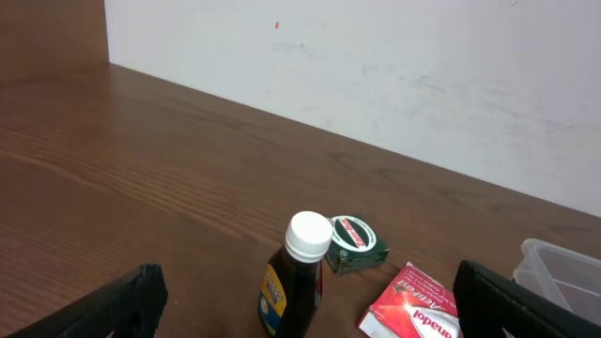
viewer distance to the spot at 129,166 (m) = 0.385
viewer distance to the spot at 241,74 (m) = 0.604
viewer distance to the spot at 20,28 (m) = 0.481
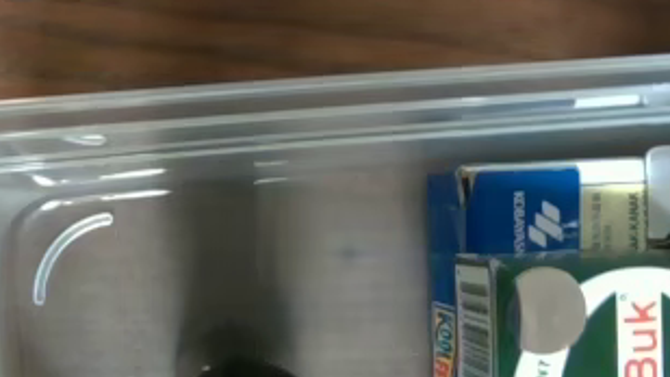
viewer distance to the spot at 20,115 (m) = 0.098
viewer distance to the spot at 44,187 (m) = 0.184
viewer distance to the spot at 326,341 (m) = 0.197
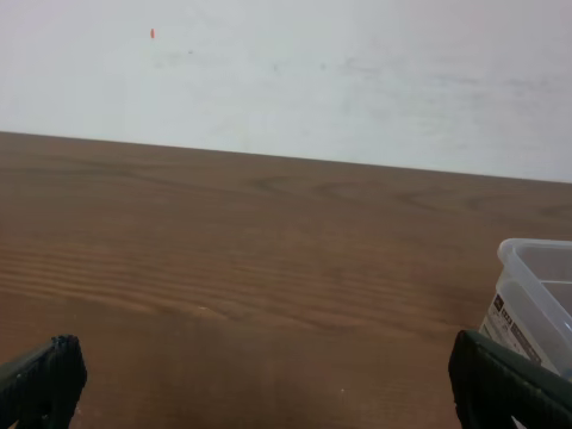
viewer distance to the spot at 171,271 (m) = 0.363
viewer distance to the spot at 259,221 (m) = 0.453
viewer distance to the spot at 120,120 (m) = 0.589
